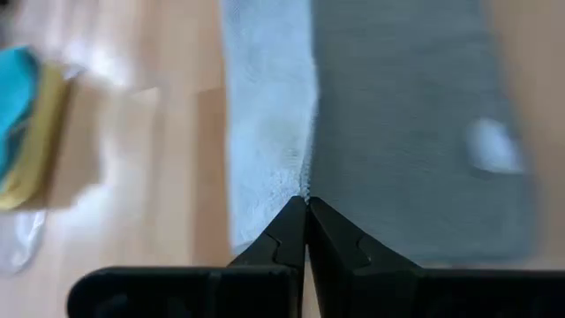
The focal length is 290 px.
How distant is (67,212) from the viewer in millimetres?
265

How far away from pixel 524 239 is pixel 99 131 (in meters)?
0.349

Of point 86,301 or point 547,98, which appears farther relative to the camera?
point 547,98

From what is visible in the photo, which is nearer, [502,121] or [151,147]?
[502,121]

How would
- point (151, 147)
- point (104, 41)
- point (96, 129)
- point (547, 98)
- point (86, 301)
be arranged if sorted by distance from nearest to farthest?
point (86, 301)
point (547, 98)
point (151, 147)
point (96, 129)
point (104, 41)

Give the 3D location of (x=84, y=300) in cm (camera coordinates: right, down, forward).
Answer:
(-2.4, 1.7, 3.4)

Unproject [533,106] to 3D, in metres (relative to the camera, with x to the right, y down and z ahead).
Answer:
(0.152, -0.034, 0.173)

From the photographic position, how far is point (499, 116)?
177 millimetres

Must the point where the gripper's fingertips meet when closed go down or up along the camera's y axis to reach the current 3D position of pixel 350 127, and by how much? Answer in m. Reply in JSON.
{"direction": "up", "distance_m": 0.043}

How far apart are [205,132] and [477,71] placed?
0.673 feet

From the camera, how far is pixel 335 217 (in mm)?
84

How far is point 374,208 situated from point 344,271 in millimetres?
133

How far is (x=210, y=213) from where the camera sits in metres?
0.220

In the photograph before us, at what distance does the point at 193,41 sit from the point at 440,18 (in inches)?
8.37

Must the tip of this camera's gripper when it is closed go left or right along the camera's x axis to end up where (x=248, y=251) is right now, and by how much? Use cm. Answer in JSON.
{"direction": "left", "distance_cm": 1.8}

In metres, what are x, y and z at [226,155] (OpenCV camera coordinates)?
(-0.047, -0.005, 0.229)

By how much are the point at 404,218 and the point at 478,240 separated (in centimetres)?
4.1

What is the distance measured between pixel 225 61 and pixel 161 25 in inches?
3.97

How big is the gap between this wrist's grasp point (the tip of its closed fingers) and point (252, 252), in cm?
4.9

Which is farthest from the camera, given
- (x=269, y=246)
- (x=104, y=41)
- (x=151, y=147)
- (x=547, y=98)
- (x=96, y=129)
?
(x=104, y=41)

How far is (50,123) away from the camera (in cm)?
29.3

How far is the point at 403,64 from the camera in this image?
205mm

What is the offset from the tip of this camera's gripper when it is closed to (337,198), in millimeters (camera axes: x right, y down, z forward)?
(26, 6, 85)

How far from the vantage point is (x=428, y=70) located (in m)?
0.198

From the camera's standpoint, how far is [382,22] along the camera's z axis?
0.219 m

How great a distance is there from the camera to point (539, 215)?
0.158m

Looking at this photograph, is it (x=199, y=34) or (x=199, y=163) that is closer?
(x=199, y=163)
